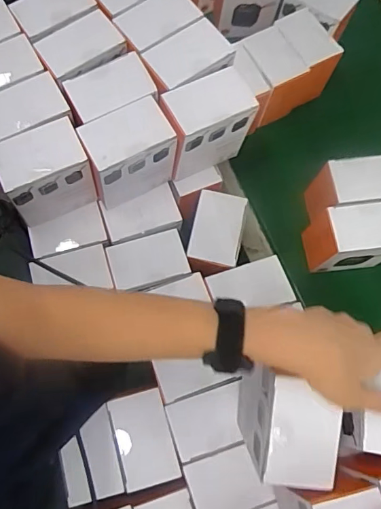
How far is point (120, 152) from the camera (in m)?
0.514
